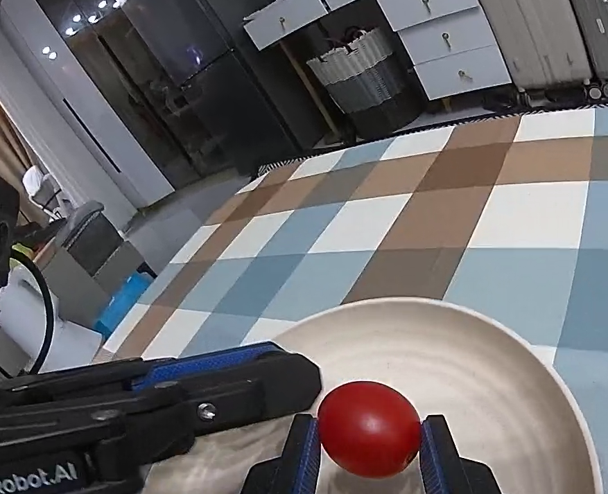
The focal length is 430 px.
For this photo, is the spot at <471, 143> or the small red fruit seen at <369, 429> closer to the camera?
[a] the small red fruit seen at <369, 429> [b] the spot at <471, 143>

[a] the small red fruit seen at <369, 429>

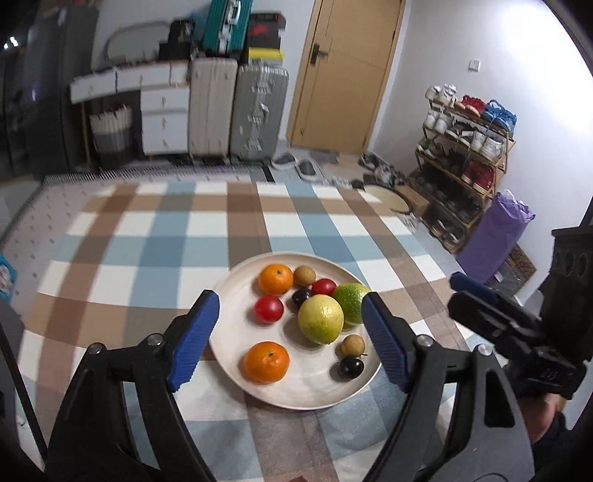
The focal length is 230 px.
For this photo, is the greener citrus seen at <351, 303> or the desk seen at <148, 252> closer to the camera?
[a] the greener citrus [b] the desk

[a] the greener citrus

